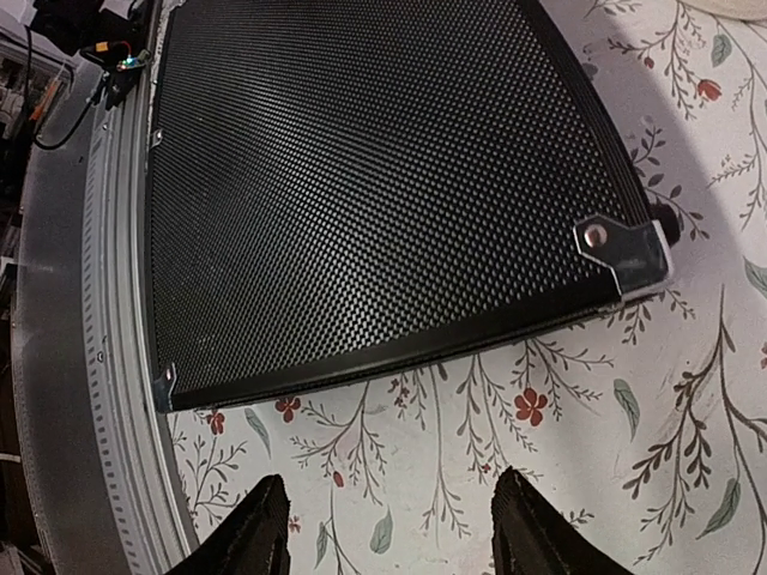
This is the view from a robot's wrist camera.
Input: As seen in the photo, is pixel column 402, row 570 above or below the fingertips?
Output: below
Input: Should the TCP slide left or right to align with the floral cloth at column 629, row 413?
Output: right
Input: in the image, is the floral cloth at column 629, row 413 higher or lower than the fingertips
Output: higher
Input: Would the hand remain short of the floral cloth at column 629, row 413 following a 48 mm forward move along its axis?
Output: no
